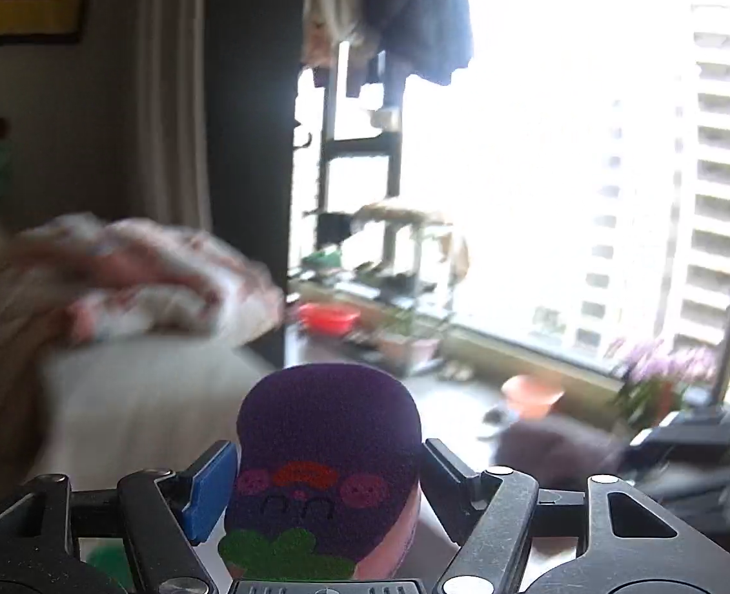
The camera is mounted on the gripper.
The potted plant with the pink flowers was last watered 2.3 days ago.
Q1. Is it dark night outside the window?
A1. No, it's bright daylight

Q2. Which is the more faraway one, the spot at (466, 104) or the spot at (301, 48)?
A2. the spot at (466, 104)

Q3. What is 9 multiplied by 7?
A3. Sixty-three

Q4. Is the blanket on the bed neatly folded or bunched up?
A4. Bunched up

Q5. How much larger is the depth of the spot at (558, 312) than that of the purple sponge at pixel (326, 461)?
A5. 2.22 metres

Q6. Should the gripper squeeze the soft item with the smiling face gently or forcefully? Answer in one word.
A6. Gently

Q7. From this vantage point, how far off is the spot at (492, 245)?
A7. 2.57 metres

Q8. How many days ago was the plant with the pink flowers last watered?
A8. It was last watered 2.3 days ago.

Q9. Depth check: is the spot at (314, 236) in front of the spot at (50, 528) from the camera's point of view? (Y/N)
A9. N

